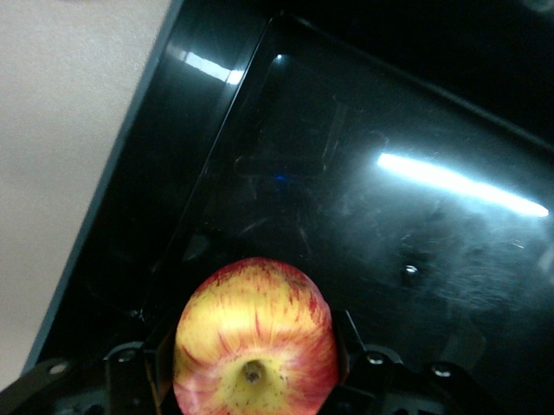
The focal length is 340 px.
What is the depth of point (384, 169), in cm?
20.9
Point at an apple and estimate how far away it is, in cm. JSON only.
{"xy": [256, 347], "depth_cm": 11.7}
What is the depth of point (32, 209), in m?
0.22
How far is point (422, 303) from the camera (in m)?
0.22
